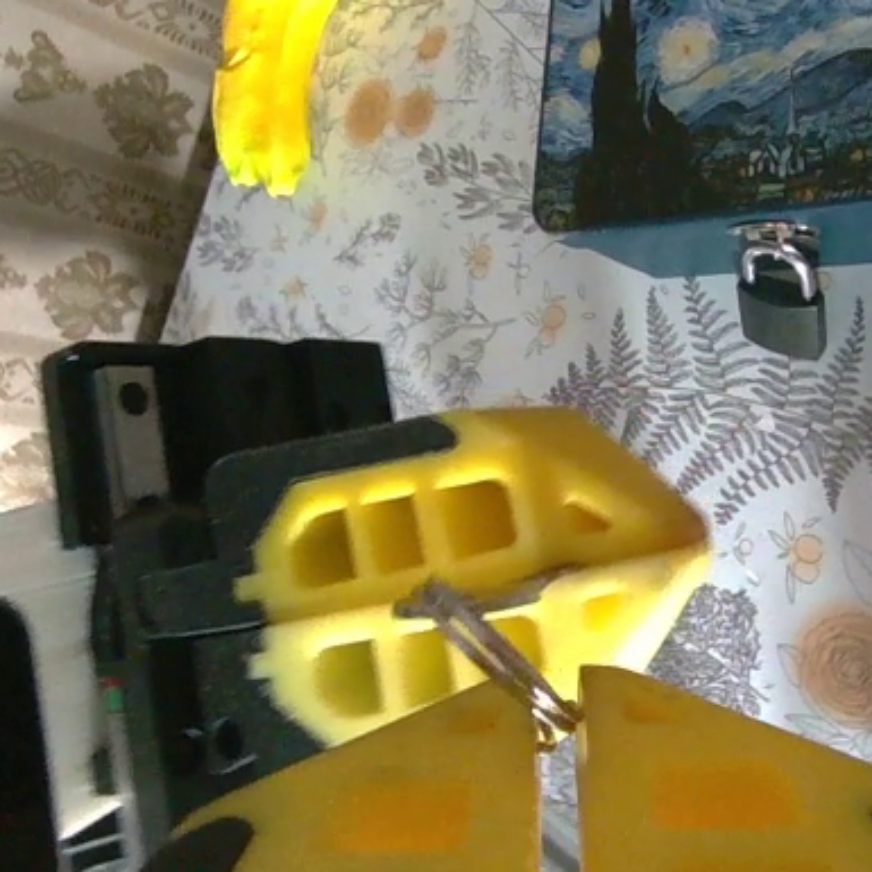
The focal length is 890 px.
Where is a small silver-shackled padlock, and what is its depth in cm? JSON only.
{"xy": [782, 295], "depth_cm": 31.5}
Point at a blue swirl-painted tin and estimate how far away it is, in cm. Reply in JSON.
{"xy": [814, 41], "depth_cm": 26.9}
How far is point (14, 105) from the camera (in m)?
0.577
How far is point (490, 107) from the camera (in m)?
0.454
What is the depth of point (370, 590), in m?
0.126
